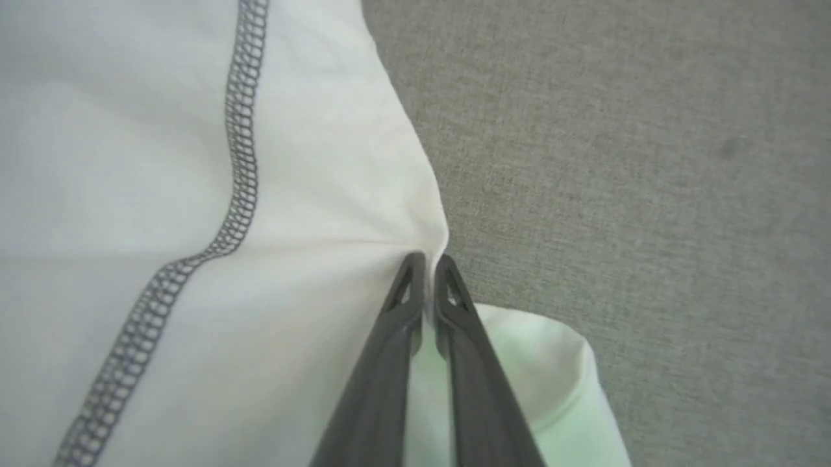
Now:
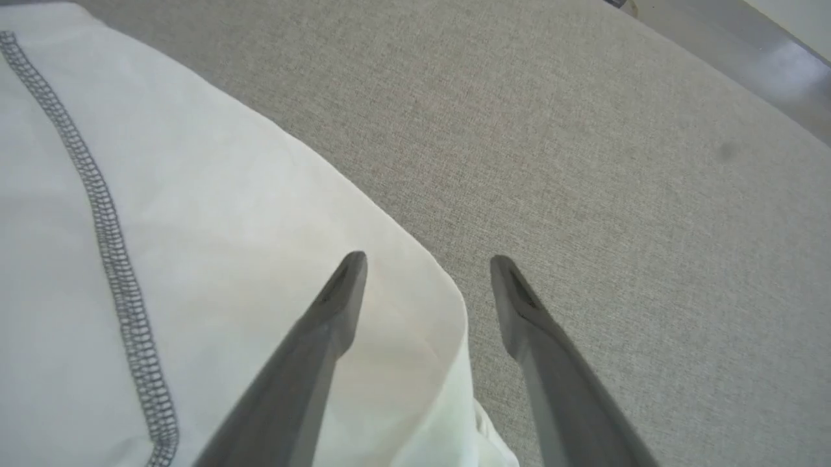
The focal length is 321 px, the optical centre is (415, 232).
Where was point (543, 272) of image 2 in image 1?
[641, 137]
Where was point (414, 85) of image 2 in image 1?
out of view
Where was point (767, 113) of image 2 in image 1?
out of view
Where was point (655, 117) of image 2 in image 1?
out of view
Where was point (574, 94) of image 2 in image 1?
out of view
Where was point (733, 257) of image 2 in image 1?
out of view
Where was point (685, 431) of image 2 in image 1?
out of view
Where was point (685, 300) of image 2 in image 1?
out of view
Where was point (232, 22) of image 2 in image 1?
out of view
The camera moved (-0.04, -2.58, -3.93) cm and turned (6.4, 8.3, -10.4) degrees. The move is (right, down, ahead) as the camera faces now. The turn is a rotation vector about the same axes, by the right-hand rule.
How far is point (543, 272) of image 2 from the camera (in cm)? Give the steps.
In image 1: (641, 137)
Lens distortion: small
Without the rotation = (641, 137) rotated by (-6.4, -8.3, 10.4) degrees = (583, 215)
Shift in y = 215 - 272 = -57 px
Pixels from centre = 215 - 232 = -17 px
Depth = (focal length * move down - pixels from centre * move ahead) / shift = (321 * (-2.58) - (-17) * (-3.93)) / (-57) = (-828.18 - 66.81) / (-57) = -894.99 / (-57) = 15.7 cm
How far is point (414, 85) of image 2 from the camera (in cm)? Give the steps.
In image 1: out of view, so can't triangulate
Depth by eye: about 15.9 cm
